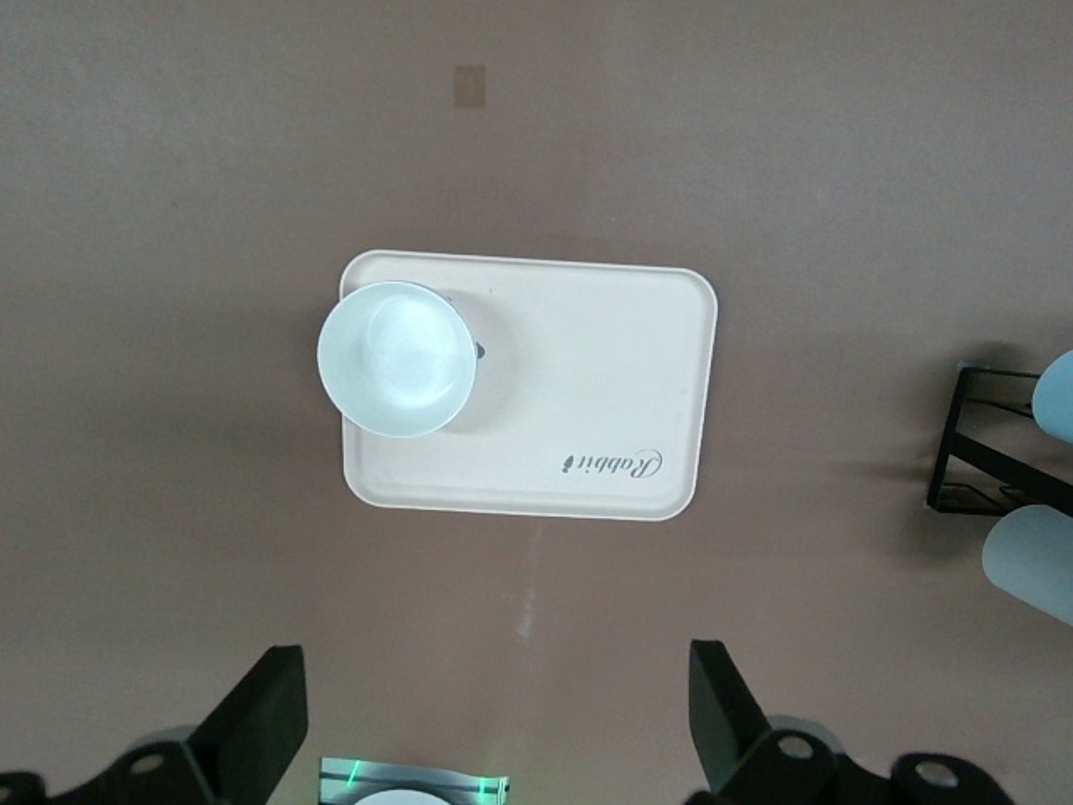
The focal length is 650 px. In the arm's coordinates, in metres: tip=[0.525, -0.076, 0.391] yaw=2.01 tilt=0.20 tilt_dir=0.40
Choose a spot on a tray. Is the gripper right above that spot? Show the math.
Tray: pixel (604, 394)
Where the gripper would land: (532, 351)
Error right in the picture ≈ 0.060 m
Error up in the picture ≈ -0.038 m
Picture right, in the arm's axes = (cos(yaw), sin(yaw)) = (cos(2.01), sin(2.01)) = (-0.425, 0.905)
Picture up, in the arm's axes = (-sin(yaw), cos(yaw)) = (-0.905, -0.425)
Move = error right * picture right + error up * picture up = 0.060 * (-0.425, 0.905) + (-0.038) * (-0.905, -0.425) = (0.009, 0.070) m
Goal = tip + move = (0.525, -0.076) + (0.009, 0.070) = (0.534, -0.006) m
Distance to move = sqrt(0.009^2 + 0.070^2) = 0.071 m
Lined up (within 0.02 m)? 0.071 >= 0.02, so no
